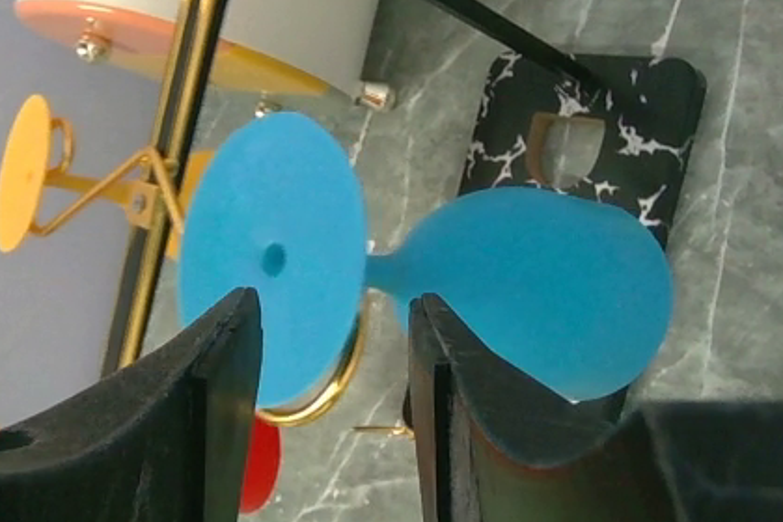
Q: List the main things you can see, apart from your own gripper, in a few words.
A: Blue discs, yellow disc, black-and-gold rod, white-veined black base, red piece, marbled surface
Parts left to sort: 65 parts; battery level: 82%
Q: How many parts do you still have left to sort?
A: 65 parts
Q: Would the hand remain short of the blue foot disc near 271,260 following a 50mm forward move along its axis?
A: No.
Q: In which lateral direction, left or right, does the blue foot disc near 271,260 sit relative to the gripper?
A: Left.
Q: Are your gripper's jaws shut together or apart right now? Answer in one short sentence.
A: The jaws are apart, with a gap between them.
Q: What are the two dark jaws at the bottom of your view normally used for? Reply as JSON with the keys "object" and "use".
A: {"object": "gripper jaws", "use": "grasping and holding objects"}
